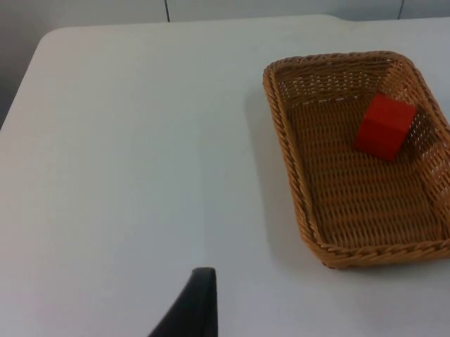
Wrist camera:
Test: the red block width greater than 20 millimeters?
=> yes
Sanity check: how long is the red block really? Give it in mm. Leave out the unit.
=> 69
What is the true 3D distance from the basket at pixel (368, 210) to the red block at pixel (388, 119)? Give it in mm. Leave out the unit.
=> 108
